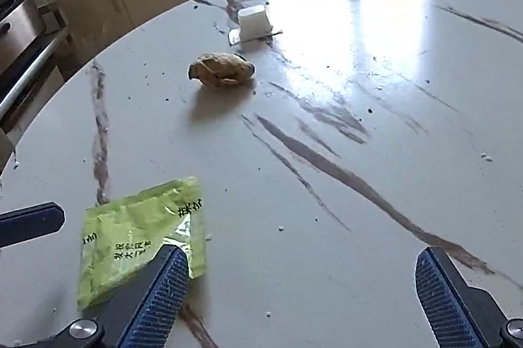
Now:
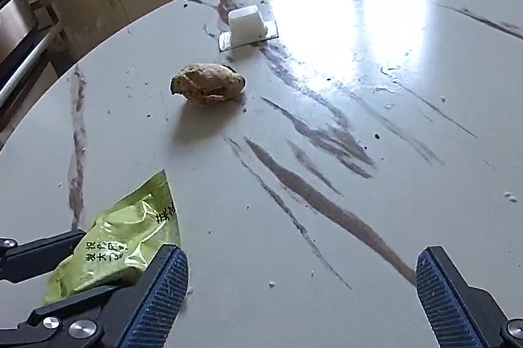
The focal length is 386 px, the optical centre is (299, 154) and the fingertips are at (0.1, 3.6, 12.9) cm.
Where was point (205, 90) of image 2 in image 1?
[219, 75]
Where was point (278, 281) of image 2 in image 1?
[288, 226]
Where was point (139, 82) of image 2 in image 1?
[156, 73]
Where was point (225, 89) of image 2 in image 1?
[237, 74]
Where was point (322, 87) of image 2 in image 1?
[323, 73]
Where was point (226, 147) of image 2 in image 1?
[239, 122]
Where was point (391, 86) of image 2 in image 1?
[383, 72]
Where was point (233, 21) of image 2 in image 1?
[242, 19]
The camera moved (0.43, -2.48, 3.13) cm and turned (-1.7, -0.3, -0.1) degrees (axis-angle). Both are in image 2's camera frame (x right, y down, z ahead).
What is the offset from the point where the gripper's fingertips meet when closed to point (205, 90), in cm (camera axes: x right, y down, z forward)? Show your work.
In image 1: (219, 75)
Lens distortion: small
Without the rotation = (219, 75) rotated by (1.7, 0.3, 0.1) degrees = (221, 63)
Disparity in y = 63 - 90 = -27 px
Pixels from centre = 63 - 154 = -91 px
Depth = (focal length * move down - pixels from centre * move ahead) / disparity = (386 * (-2.48) - (-91) * 3.13) / (-27) = (-957.28 - (-284.83)) / (-27) = -672.45 / (-27) = 24.9 cm
Right of the camera ~ -6.3 cm
Down from the camera ~ -4.3 cm
From the fingertips = (right, down, depth) - fingertips = (-6.3, -4.3, 24.9) - (0.1, 3.6, 12.9) = (-6.4, -7.9, 12.0) cm
Would closing now pinch that exact spot? no
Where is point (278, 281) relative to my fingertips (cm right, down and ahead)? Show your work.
In image 1: (288, 226)
Lens distortion: small
Without the rotation = (288, 226) rotated by (1.7, 0.3, 0.1) degrees = (290, 214)
Disparity in y = 214 - 281 = -67 px
Pixels from centre = 214 - 154 = 60 px
Depth = (focal length * move down - pixels from centre * move ahead) / disparity = (386 * (-2.48) - 60 * 3.13) / (-67) = (-957.28 - 187.8) / (-67) = -1145.08 / (-67) = 17.1 cm
Right of the camera ~ -1.0 cm
Down from the camera ~ 5.8 cm
From the fingertips = (right, down, depth) - fingertips = (-1.0, 5.8, 17.1) - (0.1, 3.6, 12.9) = (-1.1, 2.2, 4.2) cm
Would closing now pinch that exact spot? no
